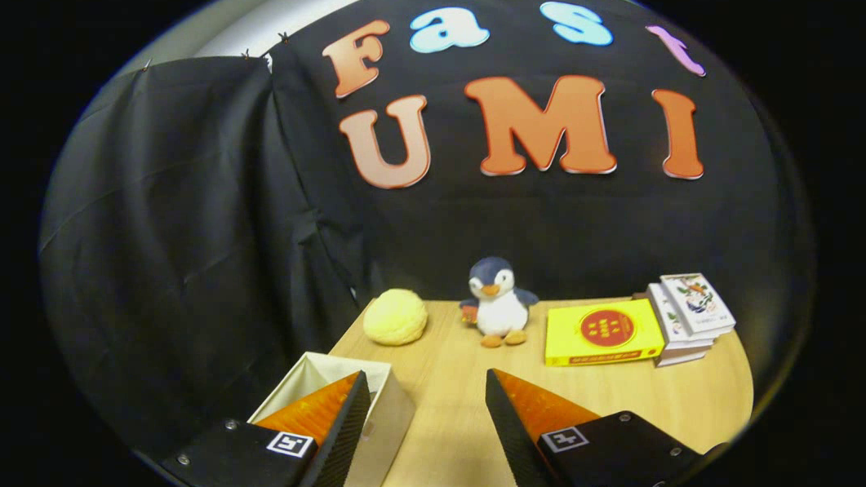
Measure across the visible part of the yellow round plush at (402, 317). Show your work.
Actual size: about 17.0 cm
Edge pixels: (361, 317), (428, 317)
Apparent size = 428 - 361 = 67 px
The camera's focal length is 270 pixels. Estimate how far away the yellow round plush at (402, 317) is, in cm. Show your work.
Depth = focal length * actual size / apparent size = 270 * 17.0 / 67 = 68.5 cm
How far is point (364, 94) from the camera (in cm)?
69.2
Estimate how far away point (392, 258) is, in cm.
101.7
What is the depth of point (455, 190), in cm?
76.6
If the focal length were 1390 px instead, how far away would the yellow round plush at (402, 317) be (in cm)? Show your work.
Depth = focal length * actual size / apparent size = 1390 * 17.0 / 67 = 352.7 cm
